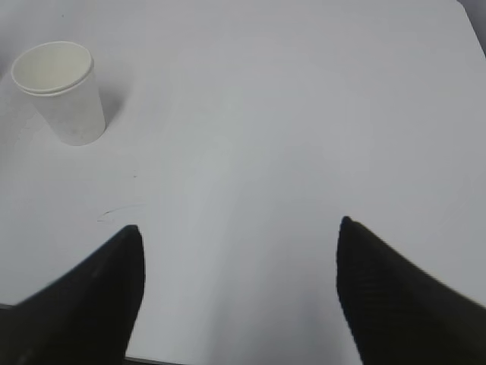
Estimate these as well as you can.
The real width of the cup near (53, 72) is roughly 6.7 centimeters.
